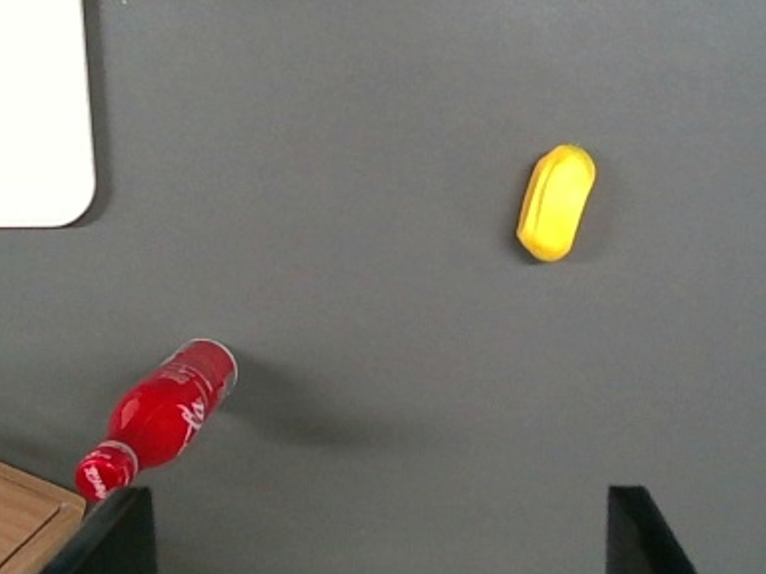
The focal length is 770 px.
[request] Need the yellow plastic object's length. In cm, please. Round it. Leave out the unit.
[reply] 8
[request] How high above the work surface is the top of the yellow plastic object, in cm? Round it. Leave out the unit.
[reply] 5
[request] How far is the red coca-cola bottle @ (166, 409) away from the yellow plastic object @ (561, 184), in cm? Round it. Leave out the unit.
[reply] 30
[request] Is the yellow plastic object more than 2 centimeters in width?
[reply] yep
